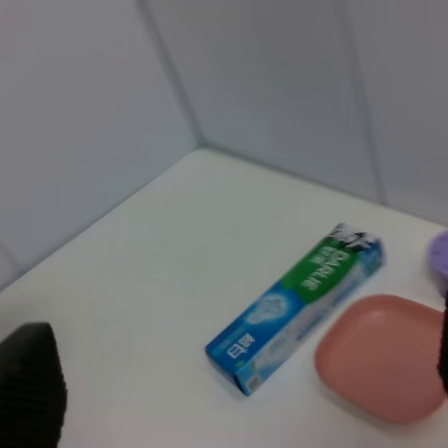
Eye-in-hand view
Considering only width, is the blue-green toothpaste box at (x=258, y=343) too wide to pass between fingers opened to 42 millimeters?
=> Yes.
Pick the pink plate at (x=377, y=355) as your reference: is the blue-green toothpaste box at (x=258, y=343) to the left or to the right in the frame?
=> Left.
